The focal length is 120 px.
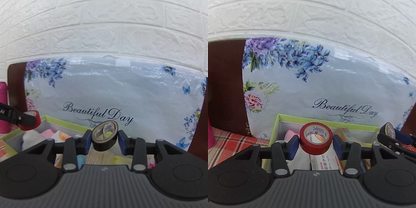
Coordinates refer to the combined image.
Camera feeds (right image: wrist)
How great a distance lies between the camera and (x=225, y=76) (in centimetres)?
21.2

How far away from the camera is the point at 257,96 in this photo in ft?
0.77

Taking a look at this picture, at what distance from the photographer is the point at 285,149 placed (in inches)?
4.13

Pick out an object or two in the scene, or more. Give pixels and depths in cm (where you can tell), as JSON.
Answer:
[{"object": "plaid tablecloth", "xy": [231, 141], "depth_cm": 26.2}, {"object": "open green box", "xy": [301, 119], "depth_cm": 27.4}, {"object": "red tape roll", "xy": [316, 141]}]

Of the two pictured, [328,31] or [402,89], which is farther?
[402,89]

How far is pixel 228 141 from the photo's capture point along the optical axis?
0.846 feet

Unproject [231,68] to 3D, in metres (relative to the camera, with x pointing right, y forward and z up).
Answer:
(-0.173, 0.204, 0.078)

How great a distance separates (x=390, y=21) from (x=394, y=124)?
0.31 meters

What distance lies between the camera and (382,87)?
246mm

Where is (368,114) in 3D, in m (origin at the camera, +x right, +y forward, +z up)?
(0.145, 0.282, -0.026)

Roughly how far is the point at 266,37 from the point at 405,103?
39.7 cm

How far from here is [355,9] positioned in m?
0.18

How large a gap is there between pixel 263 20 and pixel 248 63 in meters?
0.10

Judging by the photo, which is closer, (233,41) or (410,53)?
(233,41)

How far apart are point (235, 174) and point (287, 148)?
0.06 metres

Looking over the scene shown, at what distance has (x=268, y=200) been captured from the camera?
0.04 metres

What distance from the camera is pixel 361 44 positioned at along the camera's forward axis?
8.61 inches

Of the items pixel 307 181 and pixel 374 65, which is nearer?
pixel 307 181
